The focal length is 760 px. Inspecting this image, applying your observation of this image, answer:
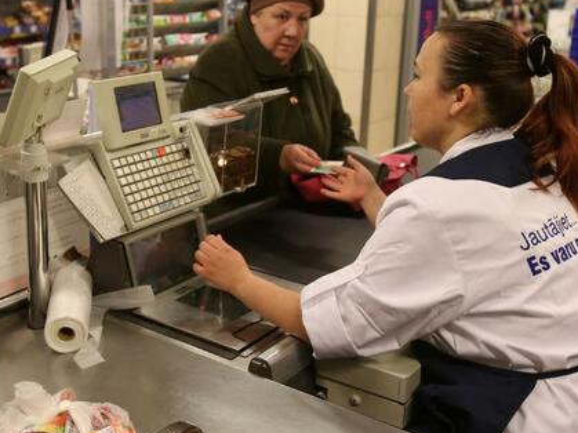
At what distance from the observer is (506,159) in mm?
1509

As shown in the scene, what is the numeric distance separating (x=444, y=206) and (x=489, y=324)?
0.82 feet

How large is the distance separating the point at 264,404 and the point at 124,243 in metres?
0.49

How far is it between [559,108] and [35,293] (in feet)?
3.74

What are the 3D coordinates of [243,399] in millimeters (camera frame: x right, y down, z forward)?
(-82, 327, 1358)

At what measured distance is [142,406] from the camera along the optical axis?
4.35 ft

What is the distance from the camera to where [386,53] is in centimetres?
518

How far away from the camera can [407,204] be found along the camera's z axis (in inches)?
55.2

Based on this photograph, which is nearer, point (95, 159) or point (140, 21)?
point (95, 159)

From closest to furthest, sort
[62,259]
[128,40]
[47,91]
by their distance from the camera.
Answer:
[47,91]
[62,259]
[128,40]

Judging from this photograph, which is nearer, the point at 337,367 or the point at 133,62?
the point at 337,367

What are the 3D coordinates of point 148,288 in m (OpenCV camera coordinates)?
(-0.30, 0.16, 1.63)

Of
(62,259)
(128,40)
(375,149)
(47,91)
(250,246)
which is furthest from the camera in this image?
(375,149)

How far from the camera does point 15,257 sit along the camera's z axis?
1579 mm

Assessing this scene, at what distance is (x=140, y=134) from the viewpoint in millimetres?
1649

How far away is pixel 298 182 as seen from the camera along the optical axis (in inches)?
94.0

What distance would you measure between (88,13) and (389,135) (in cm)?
277

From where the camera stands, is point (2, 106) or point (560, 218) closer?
point (560, 218)

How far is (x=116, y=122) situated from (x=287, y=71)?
3.63ft

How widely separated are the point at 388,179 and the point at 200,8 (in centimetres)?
339

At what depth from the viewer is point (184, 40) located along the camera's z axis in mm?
5128

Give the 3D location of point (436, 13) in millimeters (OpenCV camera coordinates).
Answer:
(1036, -1431, 5376)

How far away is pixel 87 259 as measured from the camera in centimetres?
169
